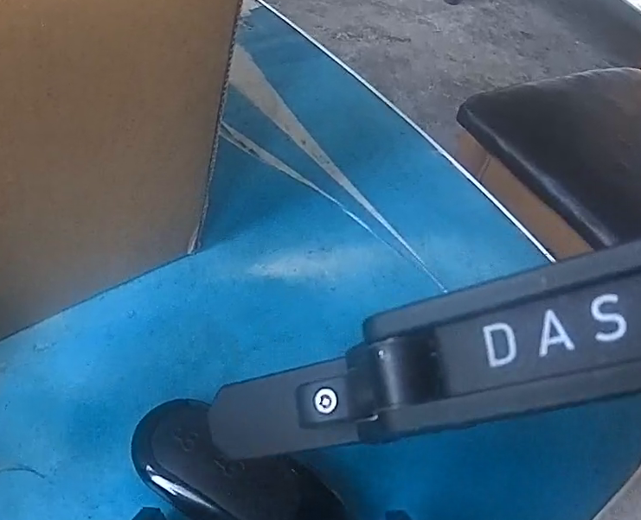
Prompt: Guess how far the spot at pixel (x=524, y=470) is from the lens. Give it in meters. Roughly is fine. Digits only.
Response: 0.20

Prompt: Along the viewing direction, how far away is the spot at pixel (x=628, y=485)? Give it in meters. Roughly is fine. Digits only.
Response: 0.21

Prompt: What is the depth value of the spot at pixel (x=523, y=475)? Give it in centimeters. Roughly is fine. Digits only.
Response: 20

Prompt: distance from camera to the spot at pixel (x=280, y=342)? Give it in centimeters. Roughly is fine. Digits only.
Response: 21

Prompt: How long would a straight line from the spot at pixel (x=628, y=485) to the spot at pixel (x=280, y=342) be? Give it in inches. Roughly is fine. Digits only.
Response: 5

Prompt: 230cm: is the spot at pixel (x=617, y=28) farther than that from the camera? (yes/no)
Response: No

